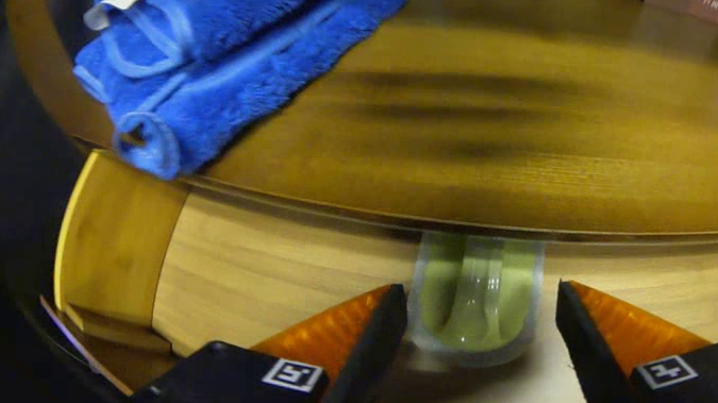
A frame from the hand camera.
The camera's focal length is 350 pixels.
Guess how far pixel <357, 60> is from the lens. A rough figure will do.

0.15 m

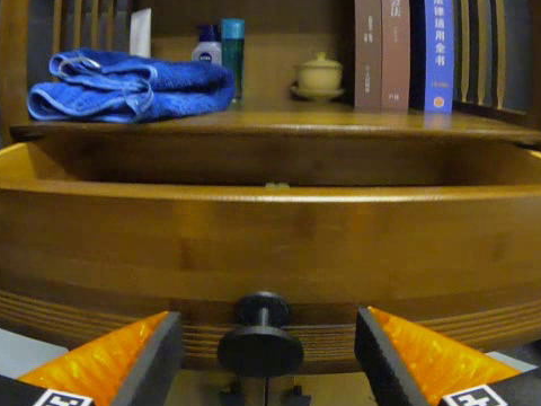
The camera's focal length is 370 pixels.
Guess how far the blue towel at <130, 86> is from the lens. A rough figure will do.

0.30 m

